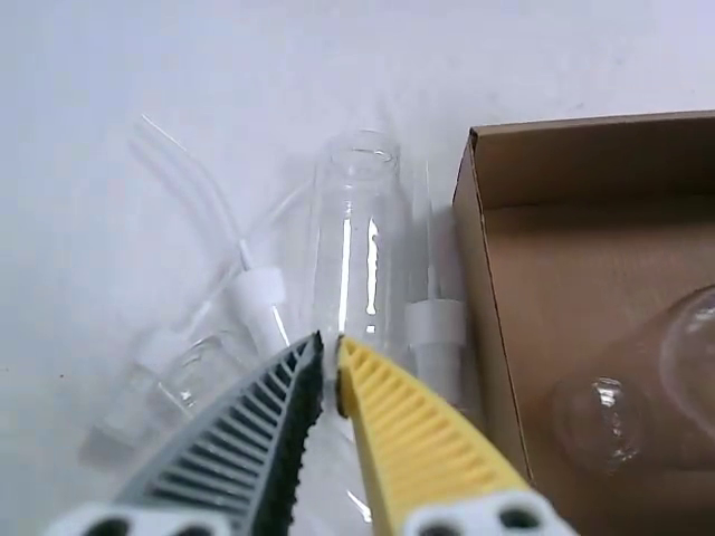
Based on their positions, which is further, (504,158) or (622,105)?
(622,105)

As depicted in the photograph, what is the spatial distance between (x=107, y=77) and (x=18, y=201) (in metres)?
0.087

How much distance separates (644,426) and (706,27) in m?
0.244

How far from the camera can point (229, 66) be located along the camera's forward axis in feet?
0.938

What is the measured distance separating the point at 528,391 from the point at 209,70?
0.772 feet

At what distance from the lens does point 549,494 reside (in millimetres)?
183

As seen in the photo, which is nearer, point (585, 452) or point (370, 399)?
point (370, 399)

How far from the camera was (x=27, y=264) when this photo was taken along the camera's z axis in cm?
23.2

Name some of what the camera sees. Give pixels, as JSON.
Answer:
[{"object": "open-necked clear bottle", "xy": [358, 247]}]

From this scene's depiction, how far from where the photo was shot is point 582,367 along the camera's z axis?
0.667 ft

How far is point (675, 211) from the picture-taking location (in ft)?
0.768

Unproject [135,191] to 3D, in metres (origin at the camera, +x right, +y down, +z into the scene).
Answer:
(-0.109, -0.038, 0.249)

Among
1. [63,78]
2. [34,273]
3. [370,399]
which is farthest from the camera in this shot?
[63,78]

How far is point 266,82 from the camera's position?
280mm

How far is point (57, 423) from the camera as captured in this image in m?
0.199

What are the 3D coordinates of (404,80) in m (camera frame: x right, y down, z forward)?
(0.026, -0.103, 0.278)

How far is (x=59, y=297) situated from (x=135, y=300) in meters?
0.034

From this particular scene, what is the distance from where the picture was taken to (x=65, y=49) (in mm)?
295
